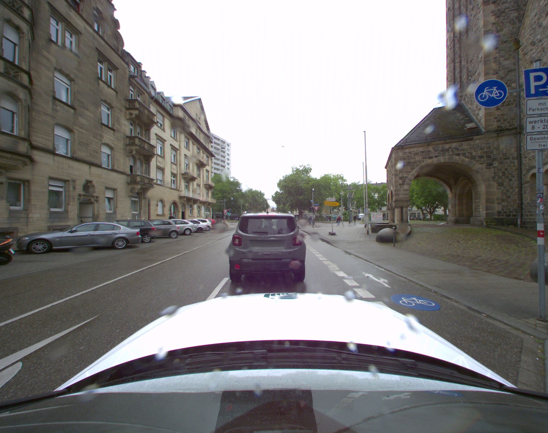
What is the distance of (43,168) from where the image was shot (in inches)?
496

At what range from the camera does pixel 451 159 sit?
14.7 meters

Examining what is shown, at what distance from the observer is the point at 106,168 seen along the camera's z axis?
17746 mm

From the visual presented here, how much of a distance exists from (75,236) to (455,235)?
19.7 m

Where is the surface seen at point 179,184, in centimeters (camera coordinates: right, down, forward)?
(-1474, -459, 3079)

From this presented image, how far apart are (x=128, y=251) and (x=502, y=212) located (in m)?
22.9

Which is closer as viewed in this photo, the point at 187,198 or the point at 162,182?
the point at 162,182

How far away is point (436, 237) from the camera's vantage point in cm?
1112

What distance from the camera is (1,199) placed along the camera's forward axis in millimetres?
10676

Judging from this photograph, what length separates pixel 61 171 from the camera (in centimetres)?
1371

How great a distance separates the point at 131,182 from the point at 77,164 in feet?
16.6

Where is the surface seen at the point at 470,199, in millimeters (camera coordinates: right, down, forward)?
(16638, -1337, 17721)

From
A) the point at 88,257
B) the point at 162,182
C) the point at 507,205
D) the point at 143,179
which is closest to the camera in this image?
the point at 88,257

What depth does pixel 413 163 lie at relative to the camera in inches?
618

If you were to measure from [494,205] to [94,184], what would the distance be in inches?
1151

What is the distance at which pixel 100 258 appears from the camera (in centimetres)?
881

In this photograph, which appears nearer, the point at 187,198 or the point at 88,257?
the point at 88,257

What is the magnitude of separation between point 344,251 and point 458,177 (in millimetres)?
15770

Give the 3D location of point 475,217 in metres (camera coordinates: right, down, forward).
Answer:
(14.67, 0.19, 15.24)

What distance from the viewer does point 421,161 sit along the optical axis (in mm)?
15515

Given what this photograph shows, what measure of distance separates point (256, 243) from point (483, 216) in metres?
17.8

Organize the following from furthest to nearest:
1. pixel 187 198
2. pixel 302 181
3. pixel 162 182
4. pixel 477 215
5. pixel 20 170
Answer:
pixel 302 181
pixel 187 198
pixel 162 182
pixel 477 215
pixel 20 170

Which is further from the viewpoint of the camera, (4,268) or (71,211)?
(71,211)
